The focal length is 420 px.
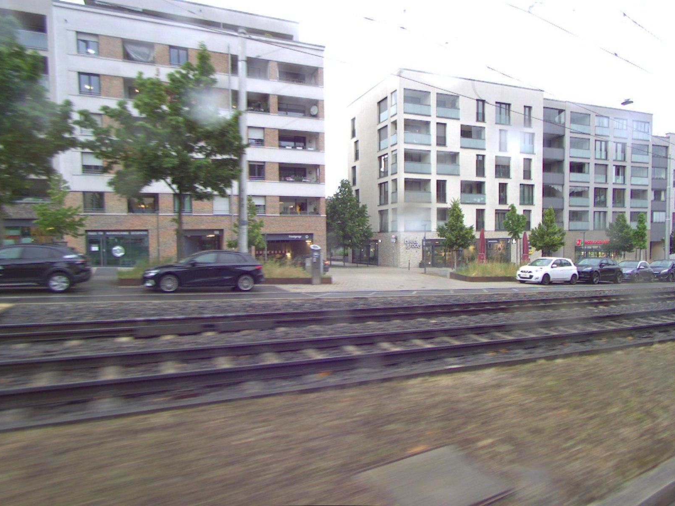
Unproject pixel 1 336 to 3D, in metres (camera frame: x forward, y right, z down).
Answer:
(5.84, -4.77, 1.14)

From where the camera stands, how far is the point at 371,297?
13064mm

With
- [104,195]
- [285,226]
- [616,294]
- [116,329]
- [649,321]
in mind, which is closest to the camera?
[116,329]

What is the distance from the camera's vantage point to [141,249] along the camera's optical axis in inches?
1316

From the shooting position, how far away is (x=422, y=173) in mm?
43154

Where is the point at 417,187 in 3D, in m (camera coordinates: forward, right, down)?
(45.26, 8.70, -6.86)

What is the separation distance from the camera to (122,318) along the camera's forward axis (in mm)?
8648

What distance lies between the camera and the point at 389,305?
11.9m

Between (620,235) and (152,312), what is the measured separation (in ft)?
161

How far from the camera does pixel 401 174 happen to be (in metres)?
42.2

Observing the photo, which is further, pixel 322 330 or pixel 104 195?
pixel 104 195

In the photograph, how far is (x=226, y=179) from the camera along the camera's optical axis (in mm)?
16964

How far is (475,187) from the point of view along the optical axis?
4801 centimetres

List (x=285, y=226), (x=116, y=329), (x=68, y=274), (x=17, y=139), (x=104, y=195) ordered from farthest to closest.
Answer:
(x=285, y=226), (x=104, y=195), (x=17, y=139), (x=68, y=274), (x=116, y=329)

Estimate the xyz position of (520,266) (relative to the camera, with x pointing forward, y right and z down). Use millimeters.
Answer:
(24131, 10565, 733)

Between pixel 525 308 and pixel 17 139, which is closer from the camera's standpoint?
pixel 525 308

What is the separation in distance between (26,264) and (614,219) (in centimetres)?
5095

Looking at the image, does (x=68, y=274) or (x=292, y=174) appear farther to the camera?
(x=292, y=174)

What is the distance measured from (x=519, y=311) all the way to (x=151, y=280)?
1148cm

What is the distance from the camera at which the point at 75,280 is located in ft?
44.2

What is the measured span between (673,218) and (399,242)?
110 feet

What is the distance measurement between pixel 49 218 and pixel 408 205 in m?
30.6

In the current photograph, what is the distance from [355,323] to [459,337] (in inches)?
76.8
